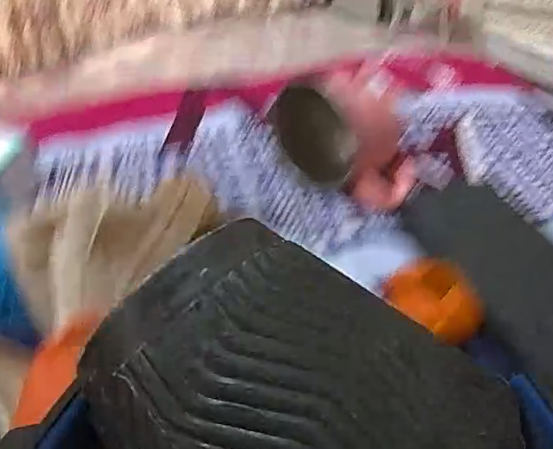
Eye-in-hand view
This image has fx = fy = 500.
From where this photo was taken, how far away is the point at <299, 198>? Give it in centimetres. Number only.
32.1

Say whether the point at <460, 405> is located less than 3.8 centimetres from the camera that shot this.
no

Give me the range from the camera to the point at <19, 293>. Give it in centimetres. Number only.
22.8

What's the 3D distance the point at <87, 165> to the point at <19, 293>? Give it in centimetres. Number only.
15.4

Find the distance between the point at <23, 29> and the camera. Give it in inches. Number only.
76.9

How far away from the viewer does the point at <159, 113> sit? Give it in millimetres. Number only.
409

